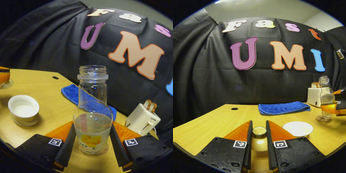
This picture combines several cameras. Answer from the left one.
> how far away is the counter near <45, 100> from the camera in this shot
I'd say 30.6 cm.
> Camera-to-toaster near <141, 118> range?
23.8 cm or so.
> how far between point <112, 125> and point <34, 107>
The distance is about 20.0 cm.
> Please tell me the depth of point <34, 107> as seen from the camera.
The camera is 16.9 cm from point <34, 107>.
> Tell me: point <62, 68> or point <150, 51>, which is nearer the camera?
Point <150, 51> is in front.
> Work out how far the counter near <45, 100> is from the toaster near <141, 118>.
It's about 43.7 cm.
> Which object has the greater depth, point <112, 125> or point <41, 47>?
That's point <41, 47>.
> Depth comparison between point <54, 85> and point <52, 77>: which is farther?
My answer is point <52, 77>.
